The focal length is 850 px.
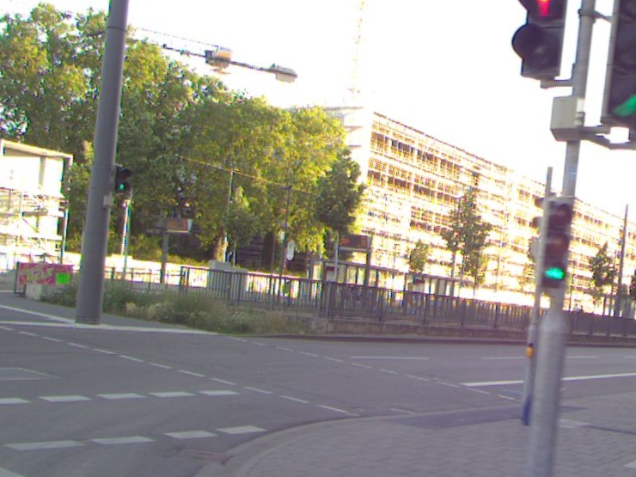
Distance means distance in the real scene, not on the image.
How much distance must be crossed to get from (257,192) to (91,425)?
68124mm

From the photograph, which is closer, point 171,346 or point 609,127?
point 609,127

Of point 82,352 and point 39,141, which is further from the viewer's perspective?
point 39,141

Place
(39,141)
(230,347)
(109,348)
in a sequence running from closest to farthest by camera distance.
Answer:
(109,348) → (230,347) → (39,141)

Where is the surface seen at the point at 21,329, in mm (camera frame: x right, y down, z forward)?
(-5216, 1634, 16693)

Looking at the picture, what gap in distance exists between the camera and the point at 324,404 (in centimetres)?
1135

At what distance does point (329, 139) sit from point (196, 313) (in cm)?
5959

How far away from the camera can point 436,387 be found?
49.2 feet

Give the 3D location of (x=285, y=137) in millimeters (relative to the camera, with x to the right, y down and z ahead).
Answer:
(-2404, -8458, 77951)

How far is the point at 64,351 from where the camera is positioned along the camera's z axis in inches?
549

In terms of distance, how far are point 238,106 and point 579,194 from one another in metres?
78.7

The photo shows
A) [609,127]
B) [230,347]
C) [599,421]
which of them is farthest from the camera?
[230,347]

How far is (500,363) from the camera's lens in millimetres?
22349

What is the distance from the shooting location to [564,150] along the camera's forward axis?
4.62m

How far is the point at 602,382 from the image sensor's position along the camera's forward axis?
20137 mm

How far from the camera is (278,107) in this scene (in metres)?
83.6

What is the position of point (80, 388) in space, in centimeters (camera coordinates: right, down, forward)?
(-267, 170, 1048)

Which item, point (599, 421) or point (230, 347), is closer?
point (599, 421)

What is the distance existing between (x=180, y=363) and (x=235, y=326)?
804cm

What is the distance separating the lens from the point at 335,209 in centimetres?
3423

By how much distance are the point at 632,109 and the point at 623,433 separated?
7385 mm

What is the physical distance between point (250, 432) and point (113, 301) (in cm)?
1634

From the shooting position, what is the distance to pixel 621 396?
16.6 metres
